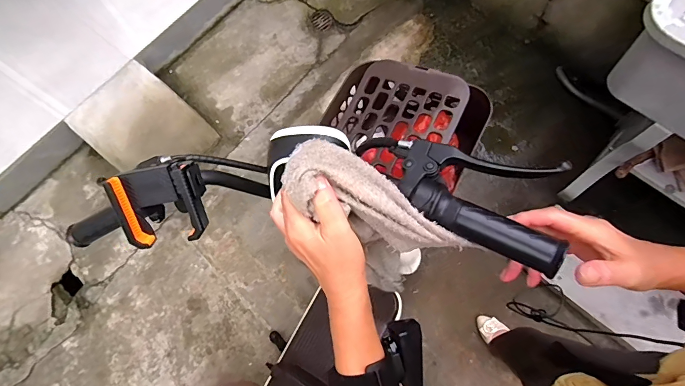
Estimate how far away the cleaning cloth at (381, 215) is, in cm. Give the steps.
Edge pixels: (310, 139), (460, 249)
Physical size ≈ 19.7 cm
Size in the image = √((460 − 310)² + (249 − 139)²) = 186 px
Focal length ≈ 370 px
Depth = focal length × physical size ÷ size in the image = 370 × 19.7 ÷ 186 = 39.2 cm
